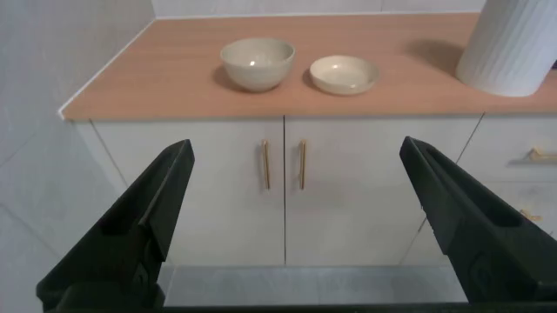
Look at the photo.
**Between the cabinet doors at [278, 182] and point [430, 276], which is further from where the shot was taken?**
point [430, 276]

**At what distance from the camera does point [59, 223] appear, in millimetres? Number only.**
521

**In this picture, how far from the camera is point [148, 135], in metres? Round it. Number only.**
0.57

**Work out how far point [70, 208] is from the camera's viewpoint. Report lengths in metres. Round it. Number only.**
0.55

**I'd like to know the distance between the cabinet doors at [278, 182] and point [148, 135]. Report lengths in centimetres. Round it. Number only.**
31

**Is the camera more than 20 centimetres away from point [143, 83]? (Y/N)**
Y

